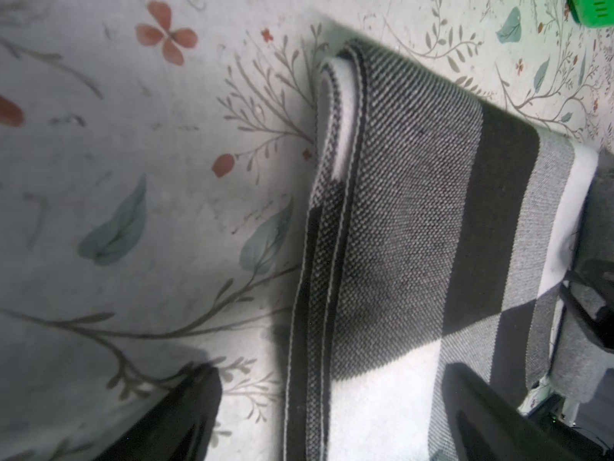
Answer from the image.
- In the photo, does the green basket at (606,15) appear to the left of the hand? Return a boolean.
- false
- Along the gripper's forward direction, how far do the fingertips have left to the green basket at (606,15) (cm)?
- The green basket at (606,15): 18 centimetres.
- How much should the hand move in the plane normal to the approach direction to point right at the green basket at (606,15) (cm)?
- You'd move 21 centimetres to the right and 14 centimetres up.
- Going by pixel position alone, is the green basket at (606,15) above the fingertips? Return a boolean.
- True.
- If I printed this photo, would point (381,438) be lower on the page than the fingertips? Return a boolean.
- True.
